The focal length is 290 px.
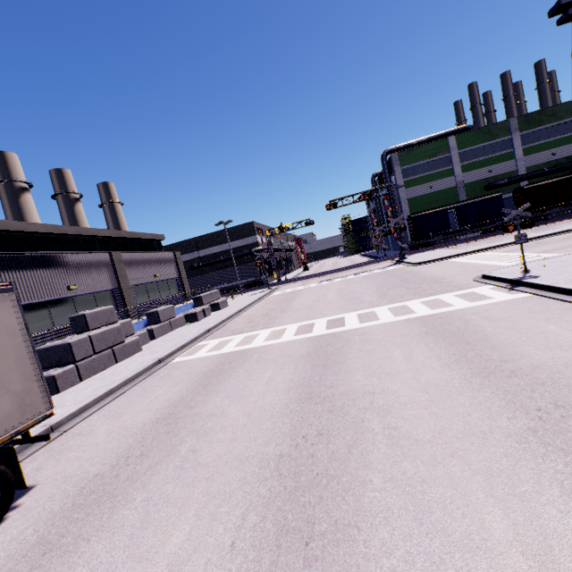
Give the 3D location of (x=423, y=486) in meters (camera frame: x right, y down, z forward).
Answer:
(1.72, 2.52, 3.59)

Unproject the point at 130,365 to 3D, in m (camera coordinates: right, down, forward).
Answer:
(-6.98, 3.60, 12.87)

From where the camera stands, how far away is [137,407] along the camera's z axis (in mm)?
8461

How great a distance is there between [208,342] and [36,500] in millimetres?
9877

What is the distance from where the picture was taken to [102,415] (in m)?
8.57

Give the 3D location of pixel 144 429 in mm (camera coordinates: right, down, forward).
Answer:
(-3459, 3503, 6984)

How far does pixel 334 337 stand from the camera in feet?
35.0

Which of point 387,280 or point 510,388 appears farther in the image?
point 387,280

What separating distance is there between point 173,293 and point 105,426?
19955 mm

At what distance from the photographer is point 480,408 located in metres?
4.78

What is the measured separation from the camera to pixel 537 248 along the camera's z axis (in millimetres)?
19828

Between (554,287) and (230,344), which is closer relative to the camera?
(554,287)

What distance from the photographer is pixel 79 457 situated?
6.40 metres

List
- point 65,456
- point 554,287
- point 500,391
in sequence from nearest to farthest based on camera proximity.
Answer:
point 500,391, point 65,456, point 554,287

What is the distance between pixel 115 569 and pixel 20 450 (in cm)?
596

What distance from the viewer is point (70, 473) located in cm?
585

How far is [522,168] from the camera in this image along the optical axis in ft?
132

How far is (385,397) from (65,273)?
1847cm

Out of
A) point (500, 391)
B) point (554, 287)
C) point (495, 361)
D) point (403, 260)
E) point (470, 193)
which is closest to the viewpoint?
point (500, 391)

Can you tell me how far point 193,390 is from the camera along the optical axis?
880 centimetres

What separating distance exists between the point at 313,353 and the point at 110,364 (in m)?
10.3

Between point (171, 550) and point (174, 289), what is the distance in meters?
25.2

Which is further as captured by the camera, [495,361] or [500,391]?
[495,361]
